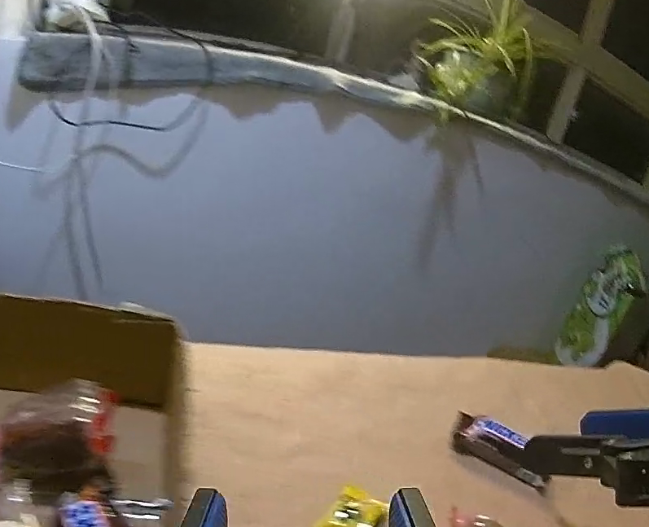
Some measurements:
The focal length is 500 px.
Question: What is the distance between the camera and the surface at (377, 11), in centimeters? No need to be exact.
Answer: Roughly 137 centimeters.

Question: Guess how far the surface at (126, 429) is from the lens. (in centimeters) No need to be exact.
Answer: Roughly 25 centimeters.

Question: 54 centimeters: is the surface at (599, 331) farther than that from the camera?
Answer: Yes.

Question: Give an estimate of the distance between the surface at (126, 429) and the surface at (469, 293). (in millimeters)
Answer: Roughly 775 millimeters.

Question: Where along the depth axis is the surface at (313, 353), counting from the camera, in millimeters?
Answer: Roughly 381 millimeters.

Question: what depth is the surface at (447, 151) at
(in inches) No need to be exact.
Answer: Roughly 31 inches.

